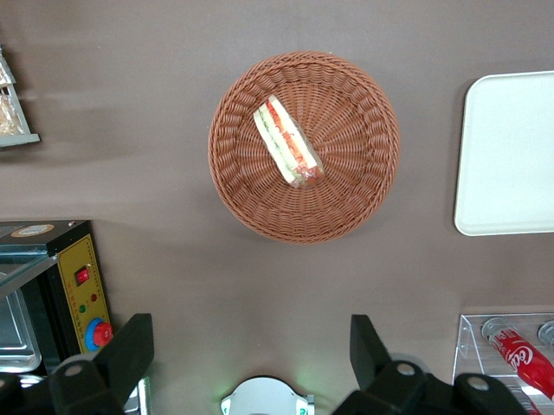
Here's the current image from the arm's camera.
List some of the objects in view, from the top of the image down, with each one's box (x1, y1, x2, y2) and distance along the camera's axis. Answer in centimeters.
- brown wicker basket: [209, 52, 400, 244], 53.4 cm
- white rectangular tray: [454, 71, 554, 236], 56.4 cm
- gray rack: [0, 83, 40, 148], 56.3 cm
- wrapped sandwich: [253, 95, 325, 188], 45.3 cm
- black and yellow oven: [0, 220, 112, 375], 53.6 cm
- clear plastic bin: [453, 313, 554, 415], 67.5 cm
- red soda bottle: [482, 317, 554, 400], 53.7 cm

